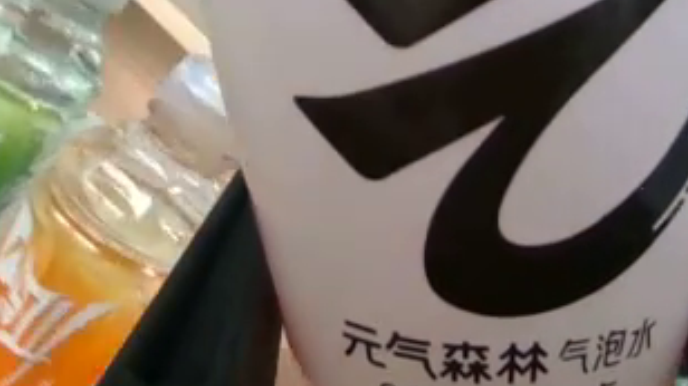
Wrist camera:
Input: what is distance of pixel (70, 288) to the camera
[mm] Roughly is fine. Leave out the unit.
Output: 269
Input: Camera-to-pixel (615, 43) range in mm? Roughly is fine. Leave out the unit.
Output: 61
Input: From the camera, how far is pixel (325, 43) in mm? Roughly is fine. Leave out the unit.
Output: 65
Input: Report the point-to-point distance between pixel (624, 181) and pixel (523, 56). [mm] Roughly is fine. Leave out the unit.
Output: 17
